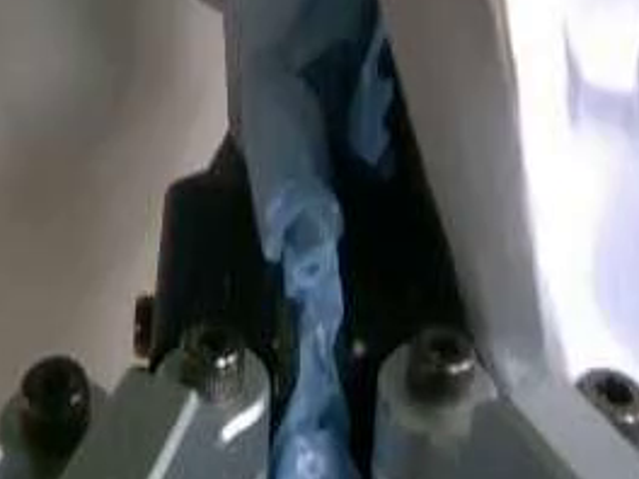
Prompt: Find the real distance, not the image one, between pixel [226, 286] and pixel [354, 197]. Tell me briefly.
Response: Pixel [354, 197] lies at a distance from pixel [226, 286] of about 0.9 in.

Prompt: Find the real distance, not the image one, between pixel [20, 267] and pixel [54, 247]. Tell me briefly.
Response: Pixel [54, 247] lies at a distance from pixel [20, 267] of about 0.6 in.

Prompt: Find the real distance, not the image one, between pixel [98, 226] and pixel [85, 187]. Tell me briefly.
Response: Pixel [85, 187] lies at a distance from pixel [98, 226] of about 0.7 in.

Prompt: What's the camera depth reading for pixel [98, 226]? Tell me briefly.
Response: Pixel [98, 226] has a depth from the camera of 12.4 in.

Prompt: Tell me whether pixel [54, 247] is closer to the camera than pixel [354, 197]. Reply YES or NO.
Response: NO.

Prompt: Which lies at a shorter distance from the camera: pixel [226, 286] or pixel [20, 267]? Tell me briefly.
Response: Measured from the camera, the closer of pixel [226, 286] and pixel [20, 267] is pixel [226, 286].

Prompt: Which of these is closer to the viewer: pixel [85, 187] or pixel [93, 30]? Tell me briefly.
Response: Of the two, pixel [85, 187] and pixel [93, 30], the one nearest the camera is pixel [93, 30].

